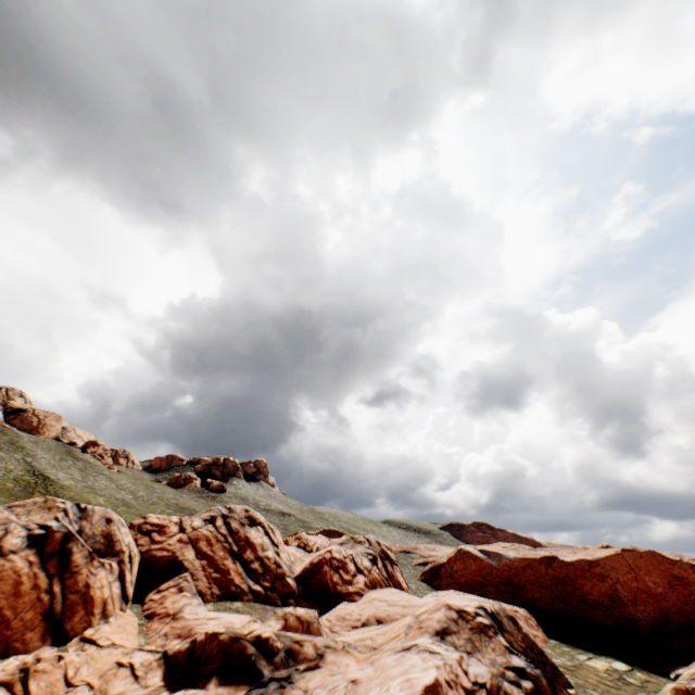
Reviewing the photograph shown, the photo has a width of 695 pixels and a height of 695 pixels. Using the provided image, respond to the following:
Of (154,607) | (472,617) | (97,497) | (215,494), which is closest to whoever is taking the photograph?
(472,617)

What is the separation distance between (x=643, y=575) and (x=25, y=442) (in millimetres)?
93392

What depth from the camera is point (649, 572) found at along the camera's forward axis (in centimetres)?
4247

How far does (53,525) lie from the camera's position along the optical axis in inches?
861

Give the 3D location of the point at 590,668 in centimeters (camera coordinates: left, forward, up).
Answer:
(-2134, 3055, -2821)

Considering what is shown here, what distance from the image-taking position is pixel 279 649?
62.8 feet

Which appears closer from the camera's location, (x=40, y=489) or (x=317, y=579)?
(x=317, y=579)

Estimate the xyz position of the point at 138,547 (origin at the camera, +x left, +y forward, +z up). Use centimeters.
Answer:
(1819, 3023, -1743)

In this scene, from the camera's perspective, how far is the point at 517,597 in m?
44.7

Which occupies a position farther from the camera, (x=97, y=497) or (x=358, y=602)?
(x=97, y=497)

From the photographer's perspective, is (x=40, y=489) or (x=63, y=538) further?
(x=40, y=489)

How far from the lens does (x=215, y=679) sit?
17047mm

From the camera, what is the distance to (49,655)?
52.2ft

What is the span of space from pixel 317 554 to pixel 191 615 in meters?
14.3

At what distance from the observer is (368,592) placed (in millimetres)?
33906

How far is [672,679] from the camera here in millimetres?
30938

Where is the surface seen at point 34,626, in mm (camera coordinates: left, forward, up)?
(16580, 18391, -14741)

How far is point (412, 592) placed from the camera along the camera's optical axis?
43.5 m

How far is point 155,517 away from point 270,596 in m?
13.4

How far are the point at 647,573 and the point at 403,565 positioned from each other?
31252mm

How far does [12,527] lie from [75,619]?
21.2 ft

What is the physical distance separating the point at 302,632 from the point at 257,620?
163 inches

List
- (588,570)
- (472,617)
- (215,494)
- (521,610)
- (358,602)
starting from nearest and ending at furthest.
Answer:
(472,617) < (358,602) < (521,610) < (588,570) < (215,494)
